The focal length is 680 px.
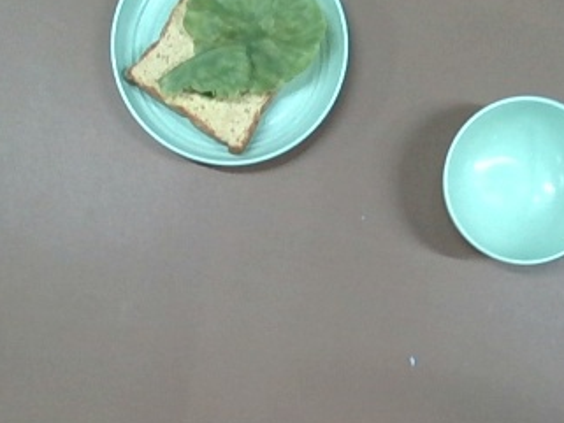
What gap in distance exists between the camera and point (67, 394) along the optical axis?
59.1 cm

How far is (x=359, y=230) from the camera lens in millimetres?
604

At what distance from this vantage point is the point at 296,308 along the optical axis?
1.963ft

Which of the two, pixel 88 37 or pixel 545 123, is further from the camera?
pixel 88 37

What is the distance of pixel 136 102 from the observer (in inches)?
23.48

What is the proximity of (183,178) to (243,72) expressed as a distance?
0.343 feet

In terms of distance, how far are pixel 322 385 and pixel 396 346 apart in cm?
7.4

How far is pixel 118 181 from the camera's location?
60.6 centimetres

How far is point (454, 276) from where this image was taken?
0.601 m

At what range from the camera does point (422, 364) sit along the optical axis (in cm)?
59.5

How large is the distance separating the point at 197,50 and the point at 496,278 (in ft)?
1.062

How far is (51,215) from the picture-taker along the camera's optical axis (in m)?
0.604

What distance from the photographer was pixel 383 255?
60.3 centimetres

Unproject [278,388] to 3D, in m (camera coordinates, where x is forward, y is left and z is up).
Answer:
(0.592, 0.003, -0.158)

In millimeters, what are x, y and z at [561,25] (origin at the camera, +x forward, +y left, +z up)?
(620, -245, 161)

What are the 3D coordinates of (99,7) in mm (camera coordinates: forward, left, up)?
(618, 159, 175)

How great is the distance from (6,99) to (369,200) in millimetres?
331

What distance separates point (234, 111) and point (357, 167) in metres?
0.117

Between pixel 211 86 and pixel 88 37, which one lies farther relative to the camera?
pixel 88 37

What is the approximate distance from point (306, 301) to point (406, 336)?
94mm
